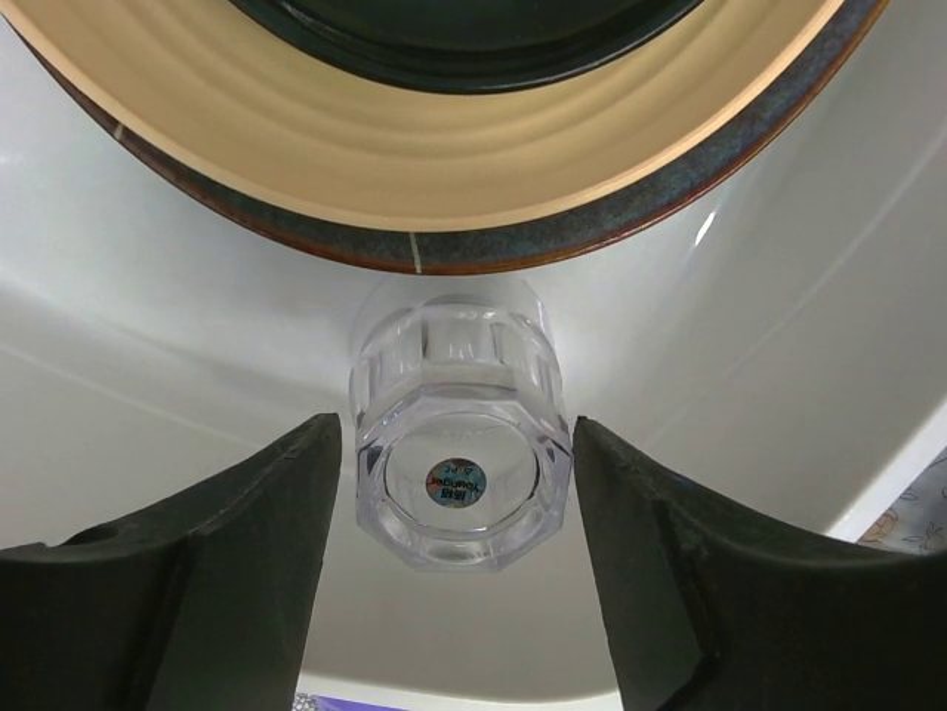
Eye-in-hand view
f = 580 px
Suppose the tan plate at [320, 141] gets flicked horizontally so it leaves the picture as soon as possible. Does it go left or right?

Left

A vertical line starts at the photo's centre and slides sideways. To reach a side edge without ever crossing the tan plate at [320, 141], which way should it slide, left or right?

Right

